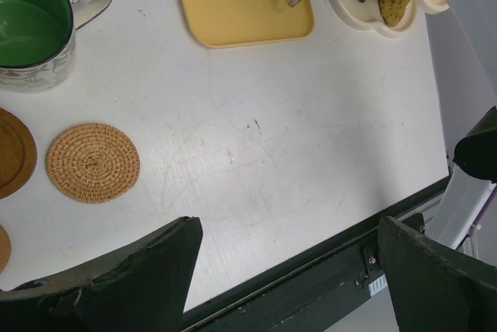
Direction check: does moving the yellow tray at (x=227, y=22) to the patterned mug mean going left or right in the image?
left
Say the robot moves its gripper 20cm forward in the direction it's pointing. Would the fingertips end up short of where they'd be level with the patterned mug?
yes
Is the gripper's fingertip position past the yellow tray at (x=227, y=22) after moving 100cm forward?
yes
